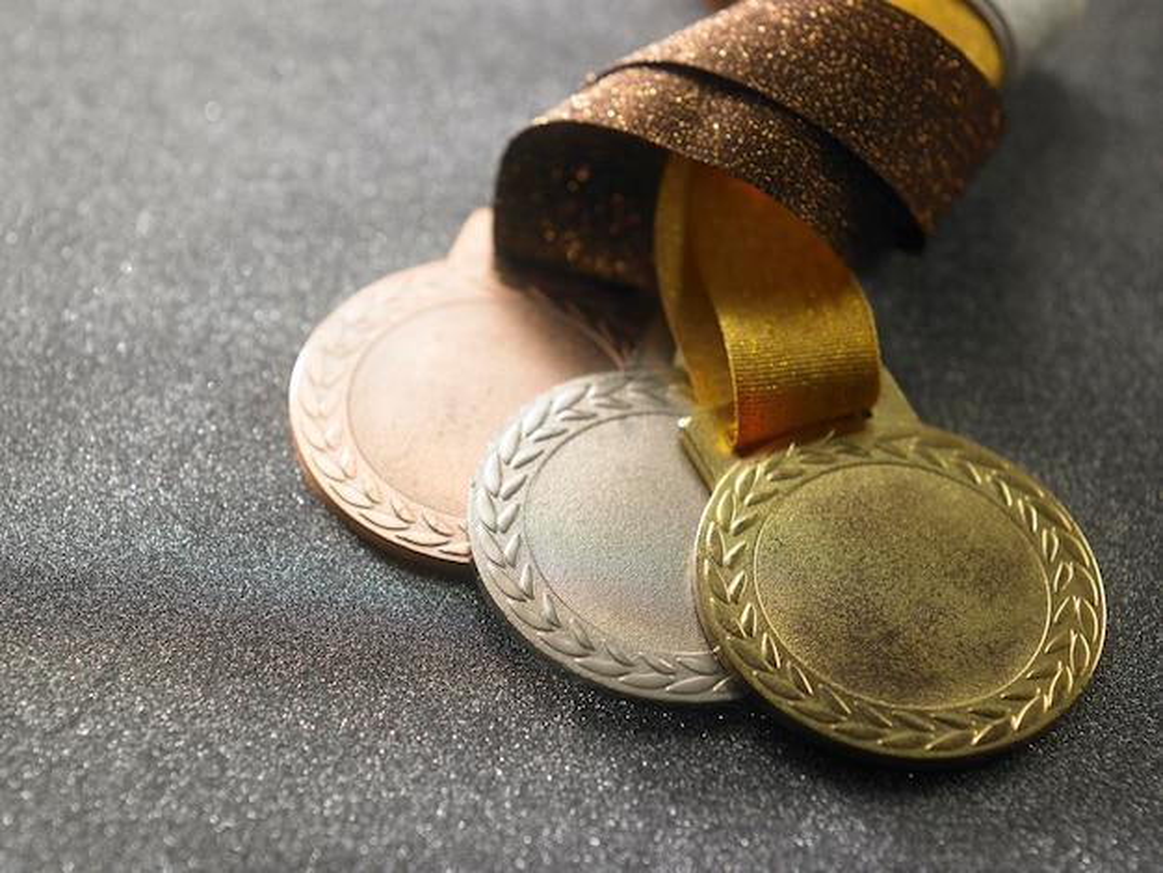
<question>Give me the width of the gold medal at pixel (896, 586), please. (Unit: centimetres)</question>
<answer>Close to 5.1 cm.</answer>
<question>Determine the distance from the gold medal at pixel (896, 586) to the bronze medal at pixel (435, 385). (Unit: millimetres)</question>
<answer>Approximately 68 mm.</answer>
